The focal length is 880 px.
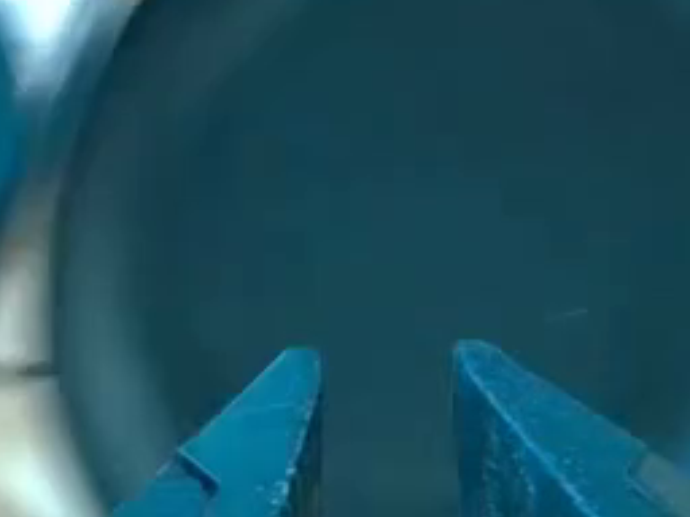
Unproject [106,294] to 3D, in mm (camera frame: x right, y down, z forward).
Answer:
(-65, 10, 237)

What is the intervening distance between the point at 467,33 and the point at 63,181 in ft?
0.374

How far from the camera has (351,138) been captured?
0.726 feet

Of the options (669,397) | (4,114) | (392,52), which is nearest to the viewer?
(669,397)

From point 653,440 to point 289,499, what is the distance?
0.406 feet

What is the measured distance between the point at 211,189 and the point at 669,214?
4.61 inches

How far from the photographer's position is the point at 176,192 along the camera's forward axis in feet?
0.787

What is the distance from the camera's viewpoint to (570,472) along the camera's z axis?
0.239 ft

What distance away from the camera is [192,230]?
237 mm

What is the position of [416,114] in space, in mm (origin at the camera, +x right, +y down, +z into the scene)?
(17, -35, 214)

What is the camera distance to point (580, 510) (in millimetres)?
68

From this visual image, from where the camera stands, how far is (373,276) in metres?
0.211

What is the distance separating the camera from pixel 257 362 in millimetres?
222

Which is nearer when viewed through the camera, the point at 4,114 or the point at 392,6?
the point at 392,6

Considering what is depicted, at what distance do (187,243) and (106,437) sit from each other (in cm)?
5.5

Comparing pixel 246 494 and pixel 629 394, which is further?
pixel 629 394

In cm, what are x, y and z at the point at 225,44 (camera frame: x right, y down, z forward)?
(-3.4, -6.0, 24.0)

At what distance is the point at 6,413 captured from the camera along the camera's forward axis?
48.2 cm

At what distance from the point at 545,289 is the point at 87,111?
0.429 feet

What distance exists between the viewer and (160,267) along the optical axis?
23.8cm

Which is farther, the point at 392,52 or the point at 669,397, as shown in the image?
the point at 392,52

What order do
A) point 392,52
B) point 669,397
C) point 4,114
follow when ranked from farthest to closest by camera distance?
1. point 4,114
2. point 392,52
3. point 669,397

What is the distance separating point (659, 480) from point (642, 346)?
11.2cm
